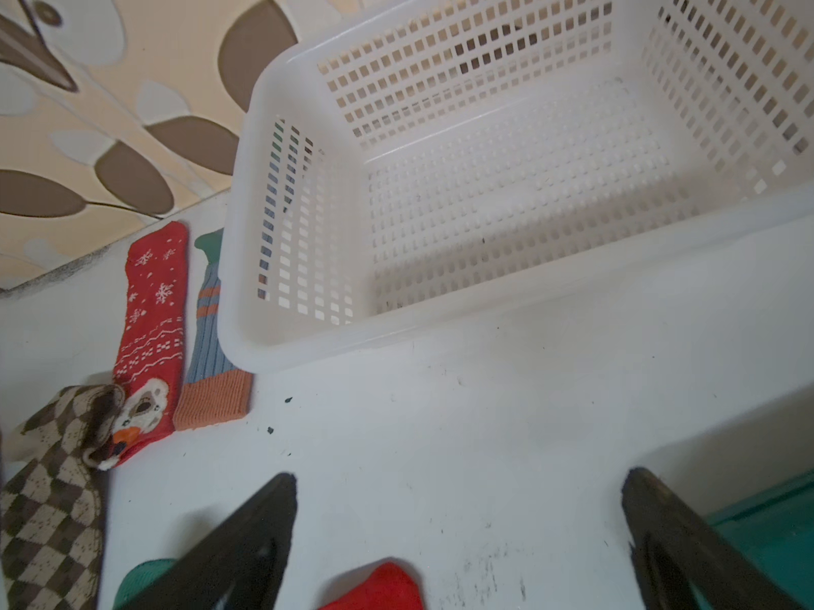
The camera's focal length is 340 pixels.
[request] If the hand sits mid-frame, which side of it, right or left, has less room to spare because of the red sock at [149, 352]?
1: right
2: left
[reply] 2
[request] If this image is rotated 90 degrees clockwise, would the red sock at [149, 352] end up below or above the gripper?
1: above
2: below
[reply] 1
